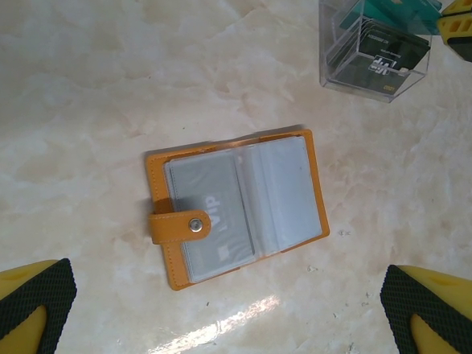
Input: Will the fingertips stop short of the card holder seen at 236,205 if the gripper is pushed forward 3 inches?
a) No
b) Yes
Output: b
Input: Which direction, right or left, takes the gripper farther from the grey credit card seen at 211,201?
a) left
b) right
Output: b
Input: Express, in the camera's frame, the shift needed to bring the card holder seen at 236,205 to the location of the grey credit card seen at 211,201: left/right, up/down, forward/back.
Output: 0.8 inches to the left, 0.2 inches up, 0.3 inches back
